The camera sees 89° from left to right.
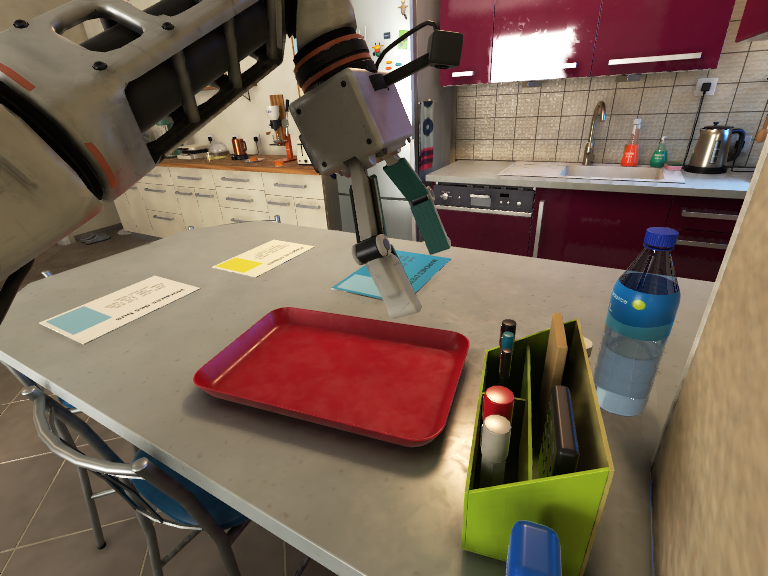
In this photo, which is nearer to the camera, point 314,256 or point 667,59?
point 314,256

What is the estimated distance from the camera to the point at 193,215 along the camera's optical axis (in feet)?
12.343

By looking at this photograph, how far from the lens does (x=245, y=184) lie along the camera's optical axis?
3235 mm

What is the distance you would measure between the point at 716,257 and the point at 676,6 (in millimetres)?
1143

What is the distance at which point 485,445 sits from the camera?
0.407 metres

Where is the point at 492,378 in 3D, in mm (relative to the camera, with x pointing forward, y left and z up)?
(615, -170, -142)

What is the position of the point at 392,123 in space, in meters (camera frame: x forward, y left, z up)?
(0.319, -0.007, 0.134)

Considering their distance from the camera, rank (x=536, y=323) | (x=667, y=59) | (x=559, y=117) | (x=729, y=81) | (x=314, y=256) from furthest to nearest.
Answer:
(x=559, y=117), (x=729, y=81), (x=667, y=59), (x=314, y=256), (x=536, y=323)

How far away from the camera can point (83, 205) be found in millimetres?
183

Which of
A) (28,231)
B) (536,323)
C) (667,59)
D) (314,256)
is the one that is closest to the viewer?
(28,231)

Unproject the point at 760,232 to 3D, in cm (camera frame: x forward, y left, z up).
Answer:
(31.3, -30.1, 4.4)

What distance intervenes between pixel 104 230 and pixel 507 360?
5654mm

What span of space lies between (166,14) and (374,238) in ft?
0.575

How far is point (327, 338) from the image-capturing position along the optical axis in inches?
32.16

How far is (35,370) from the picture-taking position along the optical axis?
77.5 centimetres

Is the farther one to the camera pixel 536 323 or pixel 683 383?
pixel 536 323

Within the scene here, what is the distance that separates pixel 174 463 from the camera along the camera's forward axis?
1.873ft

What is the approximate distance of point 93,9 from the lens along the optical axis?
7.82 inches

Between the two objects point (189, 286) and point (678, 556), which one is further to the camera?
point (189, 286)

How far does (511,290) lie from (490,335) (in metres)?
0.218

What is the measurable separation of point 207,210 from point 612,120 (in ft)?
10.717

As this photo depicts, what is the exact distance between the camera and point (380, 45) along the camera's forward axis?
215.7 cm

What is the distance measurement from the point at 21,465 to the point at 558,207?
2810mm
